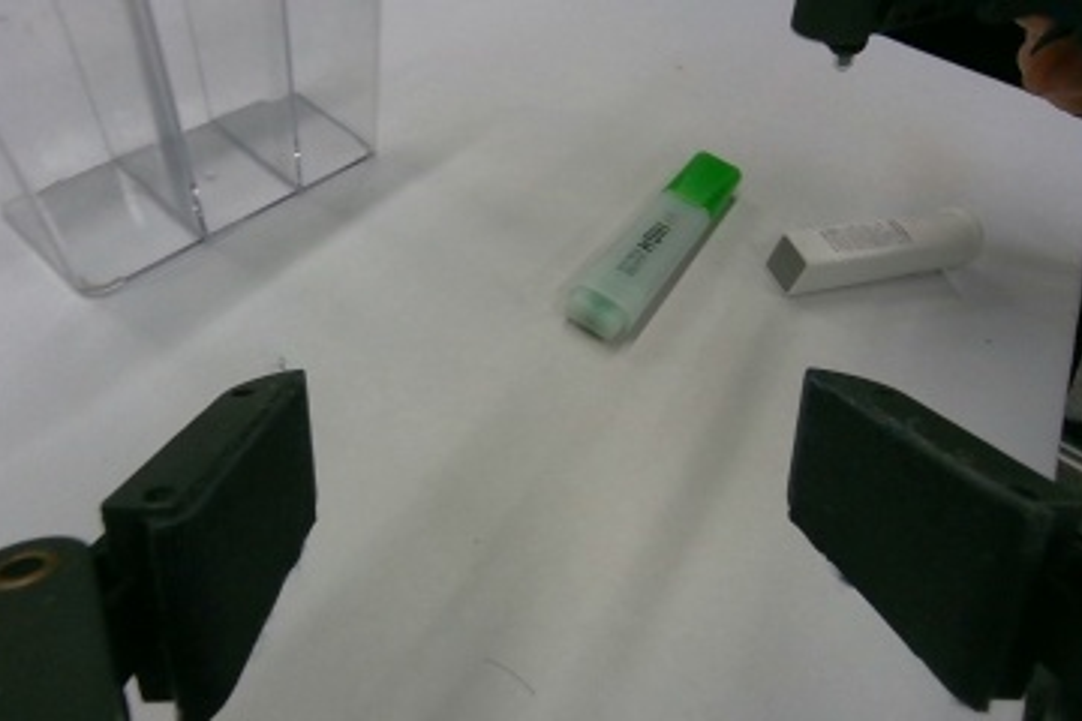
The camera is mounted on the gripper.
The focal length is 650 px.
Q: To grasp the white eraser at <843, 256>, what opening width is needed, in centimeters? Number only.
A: 2.4
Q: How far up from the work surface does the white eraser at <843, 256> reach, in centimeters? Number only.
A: 2.5
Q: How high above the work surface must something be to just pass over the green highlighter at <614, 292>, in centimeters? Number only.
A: 1.6
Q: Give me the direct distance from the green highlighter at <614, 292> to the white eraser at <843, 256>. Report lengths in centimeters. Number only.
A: 9.5
